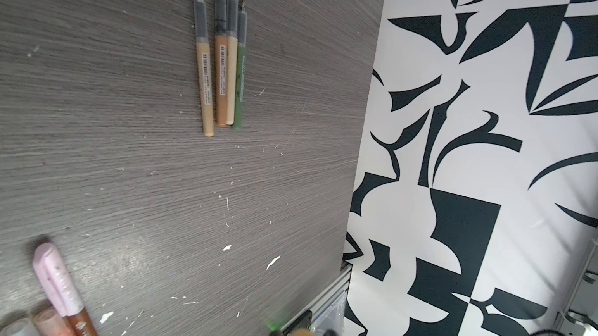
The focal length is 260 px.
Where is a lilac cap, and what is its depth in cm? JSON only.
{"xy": [49, 265], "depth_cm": 18.5}
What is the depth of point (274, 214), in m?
0.41
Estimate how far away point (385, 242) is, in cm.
68.1
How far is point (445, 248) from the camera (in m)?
0.60
